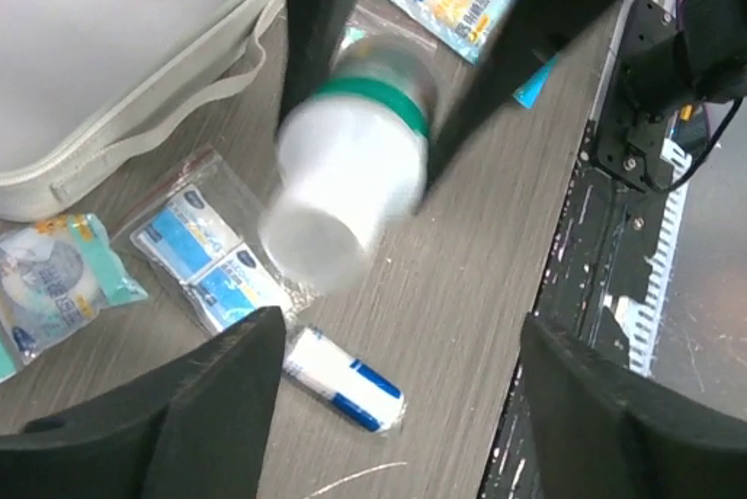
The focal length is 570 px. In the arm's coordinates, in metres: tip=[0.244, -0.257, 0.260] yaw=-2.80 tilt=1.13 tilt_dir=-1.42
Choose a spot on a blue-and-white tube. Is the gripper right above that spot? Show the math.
Blue-and-white tube: pixel (332, 373)
Going straight down, the gripper lands at: (259, 354)
Error right in the picture ≈ 0.042 m
Error up in the picture ≈ -0.012 m
Picture right, in the arm's axes = (cos(yaw), sin(yaw)) = (cos(-2.80), sin(-2.80)) = (-0.942, -0.335)
Picture up, in the arm's axes = (-sin(yaw), cos(yaw)) = (0.335, -0.942)
Move = error right × picture right + error up × picture up = 0.042 × (-0.942, -0.335) + (-0.012) × (0.335, -0.942) = (-0.044, -0.003) m
Goal = tip + move = (0.244, -0.257) + (-0.044, -0.003) = (0.200, -0.260) m
Length of the move = √((-0.044)² + (-0.003)²) = 0.044 m
Lined up (within 0.02 m)? 0.044 ≥ 0.02, so no
